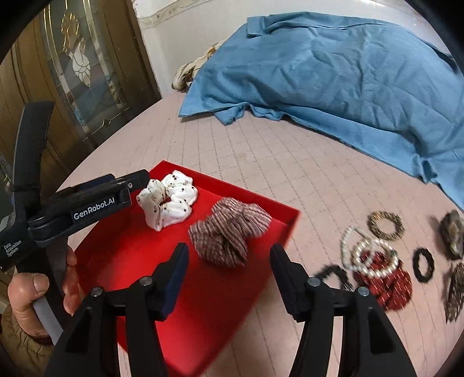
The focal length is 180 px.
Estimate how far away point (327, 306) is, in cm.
5.7
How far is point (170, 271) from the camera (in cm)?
8.4
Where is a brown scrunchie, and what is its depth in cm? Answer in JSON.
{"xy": [218, 238], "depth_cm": 18.8}
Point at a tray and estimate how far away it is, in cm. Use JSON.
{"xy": [121, 250], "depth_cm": 21.6}
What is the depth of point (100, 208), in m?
0.100
